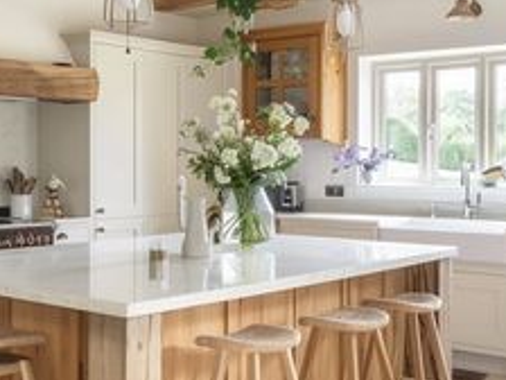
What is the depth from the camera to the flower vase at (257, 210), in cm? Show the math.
Edge pixels: (231, 190), (231, 245)
True size across the view ≈ 25.4 cm
Size in the image = 245 - 190 = 55 px
Focal length ≈ 840 px
Depth = focal length · true size / size in the image = 840 · 25.4 / 55 = 387.9 cm
